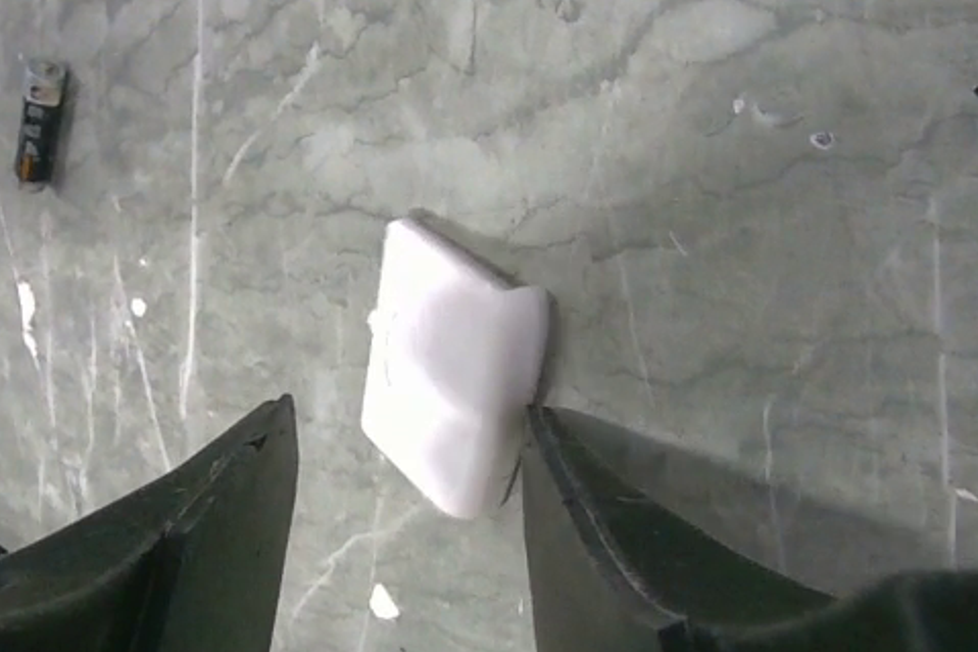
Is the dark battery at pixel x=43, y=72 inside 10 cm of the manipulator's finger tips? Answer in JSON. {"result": false}
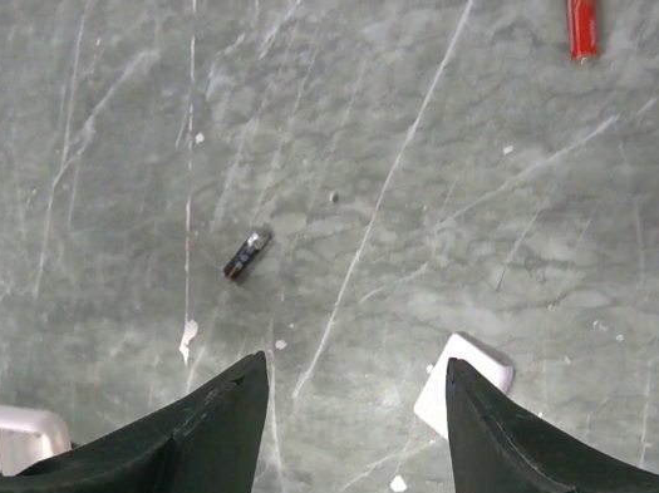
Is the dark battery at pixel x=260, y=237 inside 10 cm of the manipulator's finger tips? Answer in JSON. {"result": false}
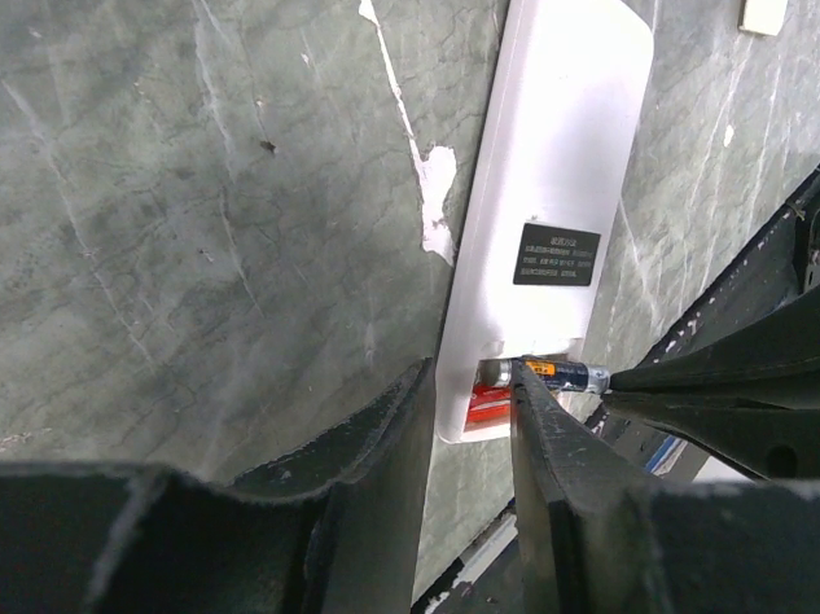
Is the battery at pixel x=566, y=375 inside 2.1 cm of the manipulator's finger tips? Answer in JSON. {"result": false}
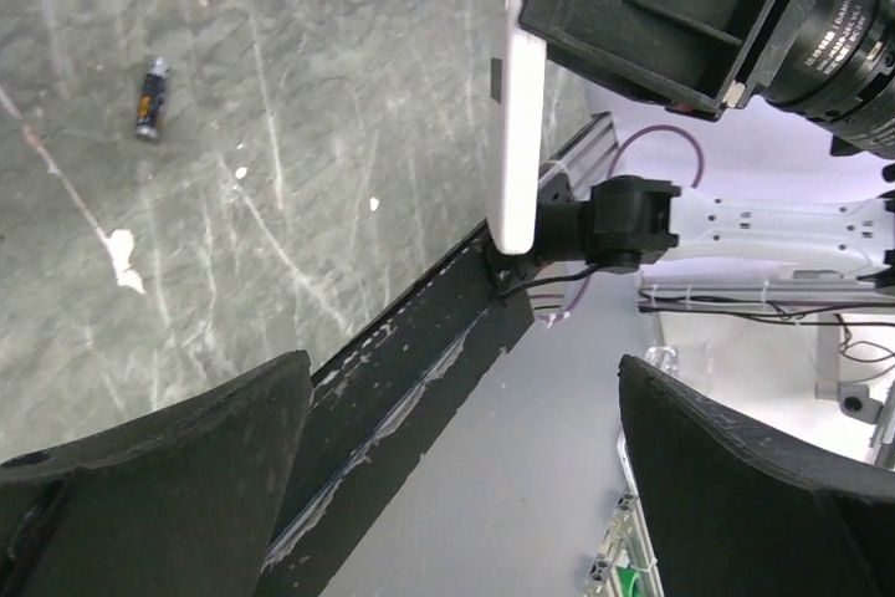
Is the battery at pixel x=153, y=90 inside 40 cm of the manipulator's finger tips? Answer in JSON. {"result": true}
